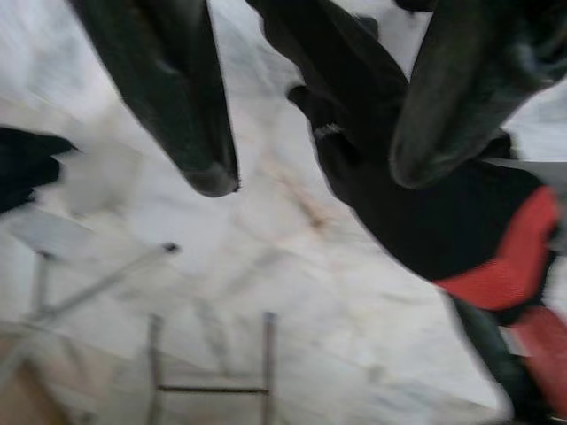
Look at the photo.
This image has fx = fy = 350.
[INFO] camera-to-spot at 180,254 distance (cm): 103.4
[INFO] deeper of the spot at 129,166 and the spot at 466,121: spot at 129,166
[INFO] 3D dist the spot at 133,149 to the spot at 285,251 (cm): 48.6
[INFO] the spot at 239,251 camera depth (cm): 101.3
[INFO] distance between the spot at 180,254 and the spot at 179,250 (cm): 1.5
